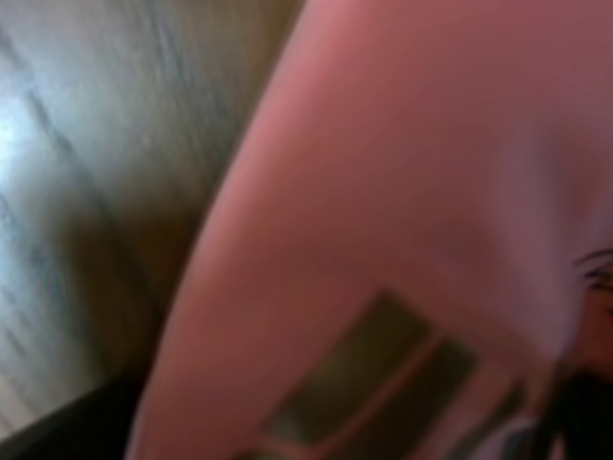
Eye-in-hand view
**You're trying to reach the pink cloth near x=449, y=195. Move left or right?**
Right!

